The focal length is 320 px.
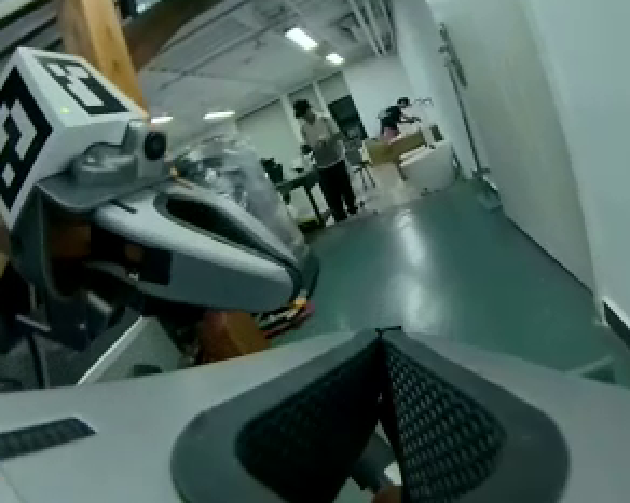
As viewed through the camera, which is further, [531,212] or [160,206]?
[531,212]

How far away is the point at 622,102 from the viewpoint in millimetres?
372

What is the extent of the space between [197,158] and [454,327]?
4.628 feet

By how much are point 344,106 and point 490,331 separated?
4330 millimetres

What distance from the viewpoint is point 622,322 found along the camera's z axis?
68.5 centimetres

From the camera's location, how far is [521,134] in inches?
38.65

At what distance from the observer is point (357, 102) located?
4516 millimetres

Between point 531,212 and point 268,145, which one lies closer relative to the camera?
point 531,212

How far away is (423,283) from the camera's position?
5.595 ft

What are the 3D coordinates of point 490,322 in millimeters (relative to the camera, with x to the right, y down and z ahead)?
(662, 305, 1169)

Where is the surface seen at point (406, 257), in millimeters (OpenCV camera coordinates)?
(592, 56, 2099)

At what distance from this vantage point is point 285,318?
76.05 inches

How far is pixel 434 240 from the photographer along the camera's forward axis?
2.124 meters

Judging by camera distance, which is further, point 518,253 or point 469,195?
point 469,195

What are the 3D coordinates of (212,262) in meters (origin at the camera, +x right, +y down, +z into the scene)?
(-0.047, 0.006, 0.153)

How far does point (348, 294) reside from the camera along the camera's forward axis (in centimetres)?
201.0

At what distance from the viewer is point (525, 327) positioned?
1037 mm

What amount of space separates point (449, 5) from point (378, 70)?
11.942ft

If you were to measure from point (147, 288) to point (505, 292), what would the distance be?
142.5 centimetres

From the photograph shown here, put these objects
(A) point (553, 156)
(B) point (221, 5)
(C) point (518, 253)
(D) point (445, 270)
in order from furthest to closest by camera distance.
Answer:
(B) point (221, 5) → (D) point (445, 270) → (C) point (518, 253) → (A) point (553, 156)

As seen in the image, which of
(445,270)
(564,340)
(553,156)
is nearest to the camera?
(553,156)

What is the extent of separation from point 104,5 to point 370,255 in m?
2.148

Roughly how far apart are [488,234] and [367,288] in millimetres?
803
